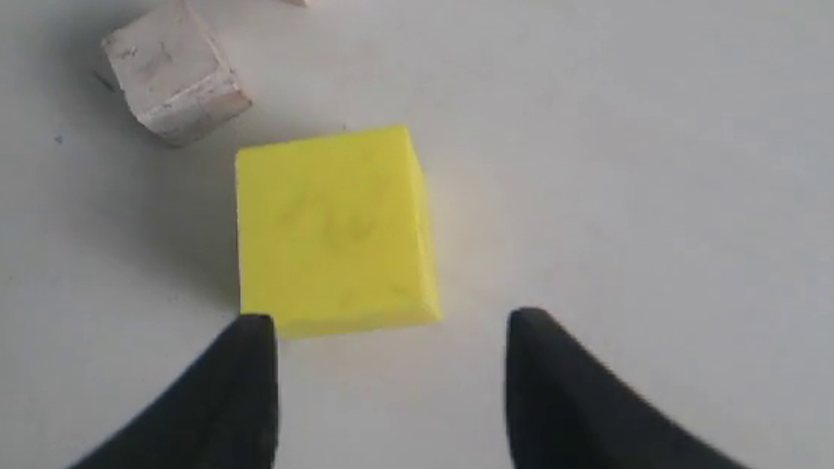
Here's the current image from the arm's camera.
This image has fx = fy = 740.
Q: Suppose the yellow cube at pixel [332, 208] is pushed on its left side, camera view. Does it slide toward the small wooden cube at pixel [176, 77]?
A: no
Q: From the camera's spot, on which side of the small wooden cube at pixel [176, 77] should I tell someone to look for the yellow cube at pixel [332, 208], right or left?
A: right
